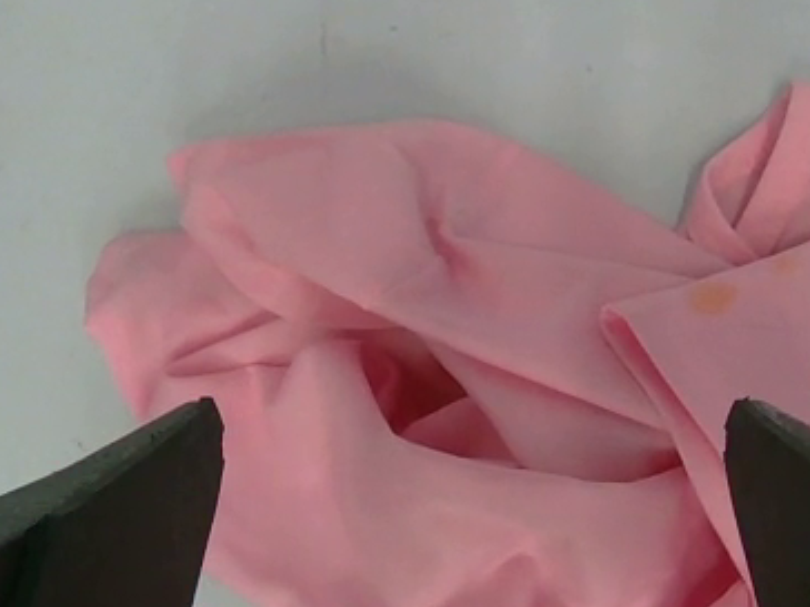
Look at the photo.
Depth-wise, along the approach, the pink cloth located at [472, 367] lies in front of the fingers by 6.2 centimeters.
